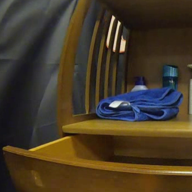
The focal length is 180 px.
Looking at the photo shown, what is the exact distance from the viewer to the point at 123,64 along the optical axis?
27.97 inches

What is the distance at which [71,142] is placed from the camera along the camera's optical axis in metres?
0.358

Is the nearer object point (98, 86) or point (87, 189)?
point (87, 189)

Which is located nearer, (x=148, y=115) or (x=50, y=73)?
(x=148, y=115)

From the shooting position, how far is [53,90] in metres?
1.112

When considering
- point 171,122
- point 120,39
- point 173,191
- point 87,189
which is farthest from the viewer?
point 120,39

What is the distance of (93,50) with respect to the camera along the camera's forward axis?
1.651ft

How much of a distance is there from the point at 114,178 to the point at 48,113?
97.7 cm

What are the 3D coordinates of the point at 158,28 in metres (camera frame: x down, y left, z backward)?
(-0.315, -0.210, -0.667)

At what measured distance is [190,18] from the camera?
536 mm

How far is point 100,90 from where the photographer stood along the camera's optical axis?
1.775 ft

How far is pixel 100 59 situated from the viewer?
0.542m

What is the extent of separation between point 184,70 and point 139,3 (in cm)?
32.6

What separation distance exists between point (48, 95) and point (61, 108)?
2.403ft

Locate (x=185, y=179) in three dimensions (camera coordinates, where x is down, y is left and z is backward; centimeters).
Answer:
(7.7, -6.6, -11.9)

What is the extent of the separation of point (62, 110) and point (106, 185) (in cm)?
26.4

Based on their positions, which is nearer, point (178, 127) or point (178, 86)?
point (178, 127)

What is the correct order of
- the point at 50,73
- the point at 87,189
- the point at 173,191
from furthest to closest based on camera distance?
the point at 50,73 > the point at 87,189 > the point at 173,191

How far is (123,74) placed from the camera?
2.307 feet

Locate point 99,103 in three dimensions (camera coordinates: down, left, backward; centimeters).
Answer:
(2.4, -0.9, -49.0)

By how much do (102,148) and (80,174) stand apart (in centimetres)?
30.7

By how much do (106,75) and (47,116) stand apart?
624 millimetres

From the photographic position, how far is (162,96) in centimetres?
42.5
